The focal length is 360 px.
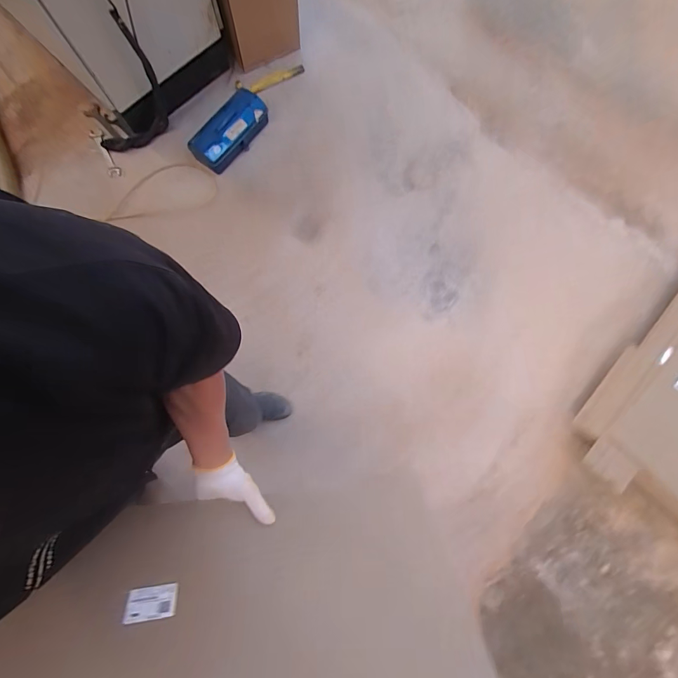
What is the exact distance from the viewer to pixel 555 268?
1.56 m

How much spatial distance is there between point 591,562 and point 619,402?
0.60 metres

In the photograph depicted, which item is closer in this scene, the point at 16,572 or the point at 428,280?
the point at 16,572

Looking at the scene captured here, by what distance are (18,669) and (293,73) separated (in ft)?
6.33

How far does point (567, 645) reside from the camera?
1.28 meters

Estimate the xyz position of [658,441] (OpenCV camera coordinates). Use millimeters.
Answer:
(1130, 363, 1285)

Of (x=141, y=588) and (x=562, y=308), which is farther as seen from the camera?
(x=562, y=308)

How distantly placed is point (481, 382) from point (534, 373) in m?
0.22

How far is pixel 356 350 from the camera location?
1.45 meters

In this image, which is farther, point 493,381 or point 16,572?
point 493,381

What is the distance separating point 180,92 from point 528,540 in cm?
215.7

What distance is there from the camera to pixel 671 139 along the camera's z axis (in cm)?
167.7

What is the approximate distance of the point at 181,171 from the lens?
1.48m

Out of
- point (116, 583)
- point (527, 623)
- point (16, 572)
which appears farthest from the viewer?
point (527, 623)

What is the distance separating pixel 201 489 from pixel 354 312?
1.02m

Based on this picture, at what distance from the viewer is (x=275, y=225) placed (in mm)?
1553

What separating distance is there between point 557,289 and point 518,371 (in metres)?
0.41

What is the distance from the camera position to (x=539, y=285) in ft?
5.08

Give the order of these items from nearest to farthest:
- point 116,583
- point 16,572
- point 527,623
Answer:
point 16,572 < point 116,583 < point 527,623

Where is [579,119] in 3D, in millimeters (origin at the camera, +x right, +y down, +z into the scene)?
(1126, -1028, 1700)

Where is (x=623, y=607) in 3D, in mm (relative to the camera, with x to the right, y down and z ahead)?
(1035, 977, 1322)

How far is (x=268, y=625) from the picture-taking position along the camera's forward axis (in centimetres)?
50.3

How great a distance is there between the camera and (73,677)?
0.43m
